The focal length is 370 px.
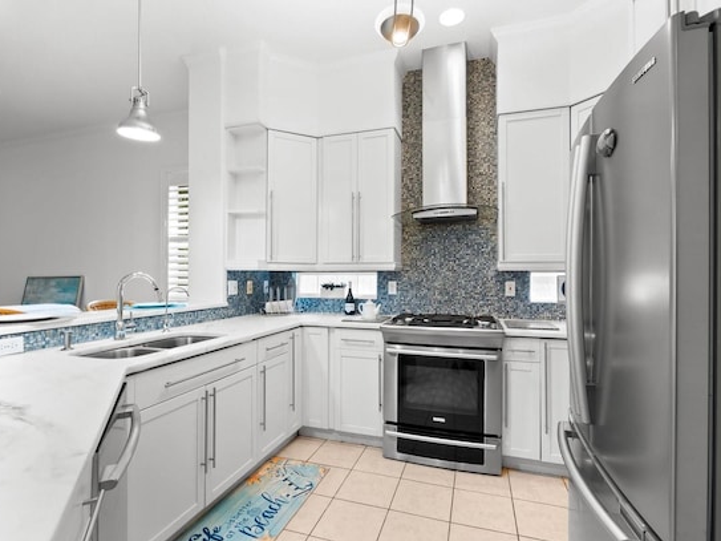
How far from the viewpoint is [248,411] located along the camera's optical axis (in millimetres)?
2136

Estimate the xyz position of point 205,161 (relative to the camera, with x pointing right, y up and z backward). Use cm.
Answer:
(-123, 86, -294)

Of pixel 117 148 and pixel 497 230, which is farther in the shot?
pixel 117 148

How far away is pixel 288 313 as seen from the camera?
10.8 feet

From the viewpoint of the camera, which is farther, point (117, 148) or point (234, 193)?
point (117, 148)

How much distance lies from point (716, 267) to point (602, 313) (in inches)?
11.9

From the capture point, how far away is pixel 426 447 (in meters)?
2.41

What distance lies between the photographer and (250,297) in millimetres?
3204

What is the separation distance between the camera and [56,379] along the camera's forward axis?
115 centimetres

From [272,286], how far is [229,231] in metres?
0.69

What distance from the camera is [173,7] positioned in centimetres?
242

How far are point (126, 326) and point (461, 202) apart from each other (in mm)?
2319

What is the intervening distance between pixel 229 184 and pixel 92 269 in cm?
276

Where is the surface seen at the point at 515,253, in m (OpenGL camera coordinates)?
(1.09, 0.12, -2.59)

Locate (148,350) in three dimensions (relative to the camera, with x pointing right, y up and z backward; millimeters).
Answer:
(-1112, -418, -1943)

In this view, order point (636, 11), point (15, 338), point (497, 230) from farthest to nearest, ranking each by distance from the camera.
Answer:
1. point (497, 230)
2. point (15, 338)
3. point (636, 11)

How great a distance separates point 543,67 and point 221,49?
7.84ft

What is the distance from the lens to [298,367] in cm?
271

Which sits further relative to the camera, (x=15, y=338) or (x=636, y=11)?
(x=15, y=338)

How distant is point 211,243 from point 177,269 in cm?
142

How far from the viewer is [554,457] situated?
2.24 metres

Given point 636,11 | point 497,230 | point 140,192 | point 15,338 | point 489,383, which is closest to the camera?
point 636,11

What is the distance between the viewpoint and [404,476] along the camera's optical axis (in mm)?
2274
